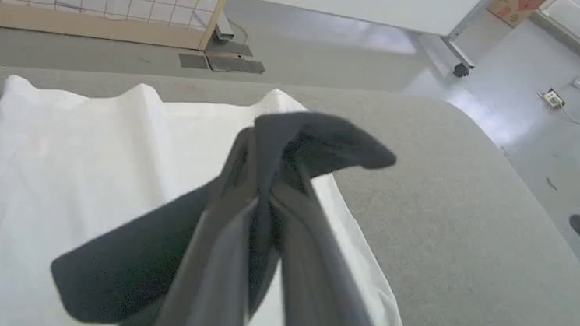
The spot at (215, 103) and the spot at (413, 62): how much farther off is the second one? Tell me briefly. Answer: Close to 1.19 meters.
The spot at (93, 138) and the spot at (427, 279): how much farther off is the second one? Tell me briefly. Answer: Close to 0.10 meters.
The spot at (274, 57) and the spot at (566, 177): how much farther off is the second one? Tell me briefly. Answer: Close to 0.49 meters.
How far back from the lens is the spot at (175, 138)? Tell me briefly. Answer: That's 0.35 meters.
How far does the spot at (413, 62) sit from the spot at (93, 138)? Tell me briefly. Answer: Close to 1.50 meters.
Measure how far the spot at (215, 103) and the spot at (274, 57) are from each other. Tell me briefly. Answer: It comes to 0.78 meters.
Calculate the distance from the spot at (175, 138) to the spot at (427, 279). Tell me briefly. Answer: approx 0.28 meters
